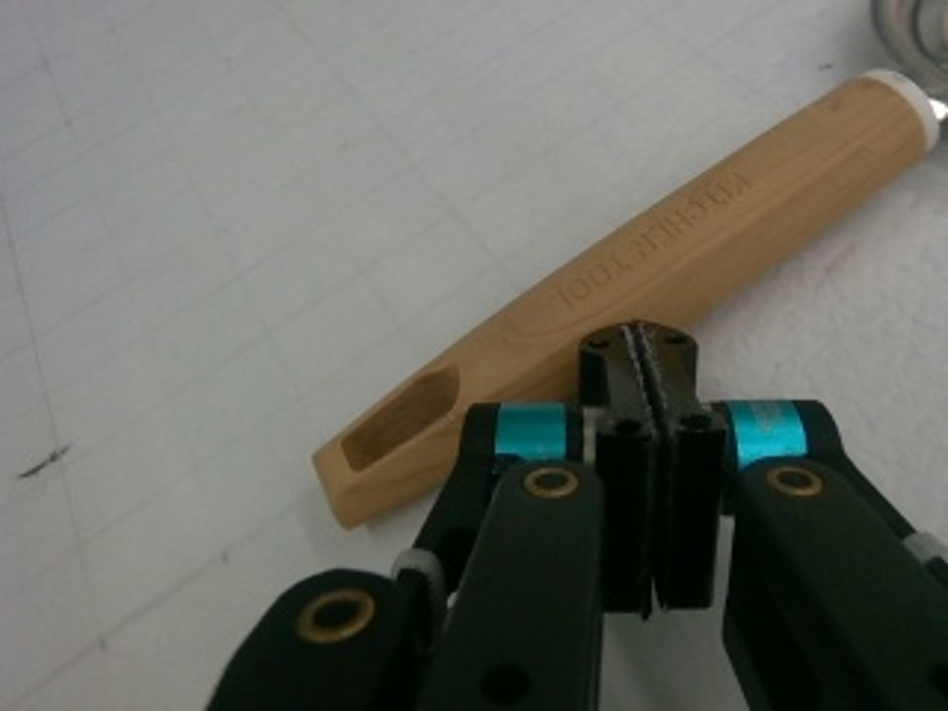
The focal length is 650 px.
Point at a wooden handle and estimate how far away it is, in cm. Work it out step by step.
Pixel: (656, 274)
Opposite edges: (326, 490), (926, 98)
Apparent span = √((926 - 326)² + (490 - 98)²) = 717 px
Actual span ≈ 12.8 cm
Distance from the camera = focal length · actual span / apparent span = 650 · 12.8 / 717 = 11.6 cm
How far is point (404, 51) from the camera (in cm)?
17.6
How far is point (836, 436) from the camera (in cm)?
7.8
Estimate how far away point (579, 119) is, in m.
0.15
